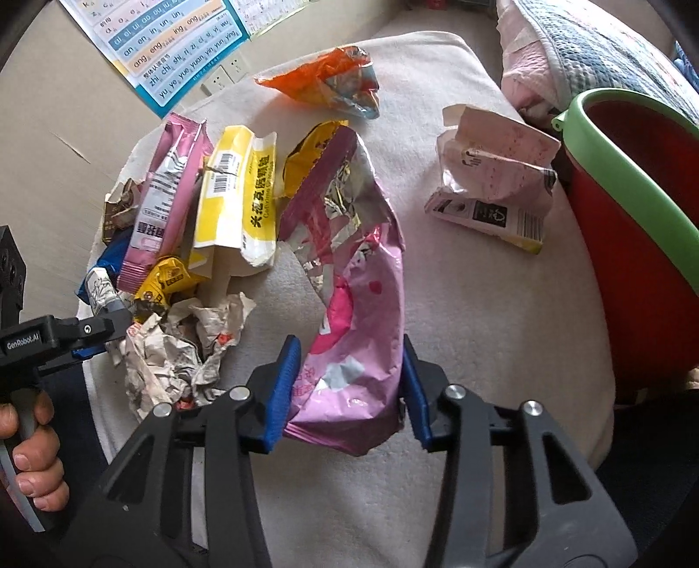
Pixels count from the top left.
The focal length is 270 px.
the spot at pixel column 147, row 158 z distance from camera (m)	0.290
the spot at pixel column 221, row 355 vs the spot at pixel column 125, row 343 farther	spot at pixel column 221, row 355
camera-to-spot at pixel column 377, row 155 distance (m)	0.182
